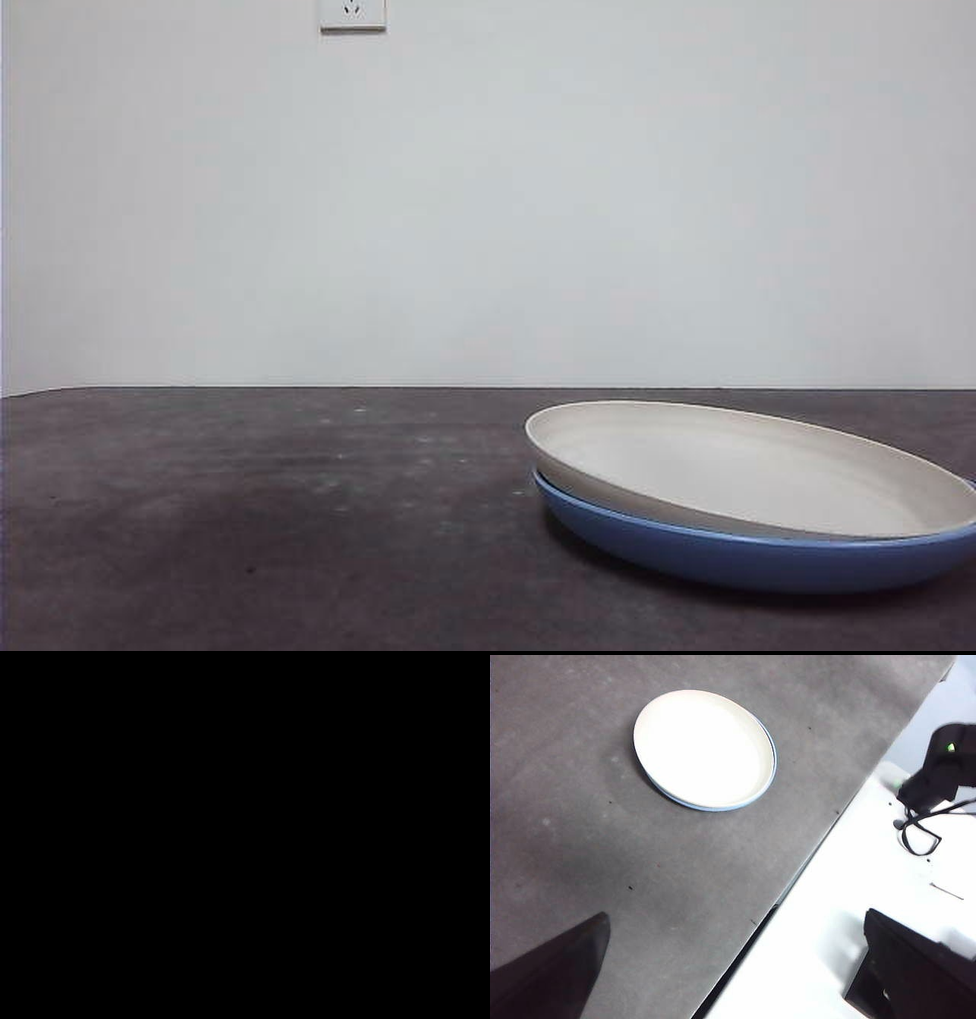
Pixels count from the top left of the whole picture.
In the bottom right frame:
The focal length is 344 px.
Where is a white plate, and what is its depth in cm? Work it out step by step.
Pixel: (705, 749)
Edge pixels: (641, 710), (764, 791)
Span in pixels = √((764 - 641)² + (791 - 710)²) = 147 px
Actual span ≈ 20.7 cm
Depth = focal length × actual span / span in pixels = 344 × 20.7 / 147 = 48.4 cm
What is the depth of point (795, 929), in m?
0.45
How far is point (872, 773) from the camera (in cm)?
58.0
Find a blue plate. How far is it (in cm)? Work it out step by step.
Pixel: (710, 808)
Edge pixels: (638, 716), (769, 787)
Span in pixels = √((769 - 638)² + (787 - 716)²) = 149 px
Actual span ≈ 20.8 cm
Depth = focal length × actual span / span in pixels = 344 × 20.8 / 149 = 48.0 cm
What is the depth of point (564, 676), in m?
0.53
